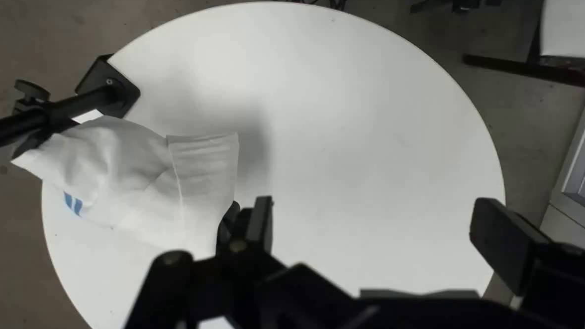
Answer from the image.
How far is the round table @ 361,114 from me, looking through this camera in centimeters?
From the lens, the round table @ 361,114 is about 62.1 centimeters away.
Distance of the black pole @ 20,131 from the lens in centimeters?
The depth at the black pole @ 20,131 is 41.3 centimeters.
Could you figure out which of the spot at 389,319 and the spot at 349,191 is farther away?
Of the two, the spot at 389,319 and the spot at 349,191, the farther is the spot at 349,191.
How far away from the viewer does the spot at 562,203 sit in centimeters?
In camera coordinates, the spot at 562,203 has a depth of 136.8 centimeters.
Could you figure out which of the spot at 358,178 and the spot at 567,43 is farther away?
Of the spot at 358,178 and the spot at 567,43, the one farther from the camera is the spot at 567,43.
Estimate the distance from the camera to the spot at 104,87. (Unit: centimeters)
The distance between the lens and the spot at 104,87 is 60.0 centimeters.
depth from camera for the spot at 318,73
(Unit: centimeters)
The z-distance from the camera to the spot at 318,73 is 60.9 centimeters.
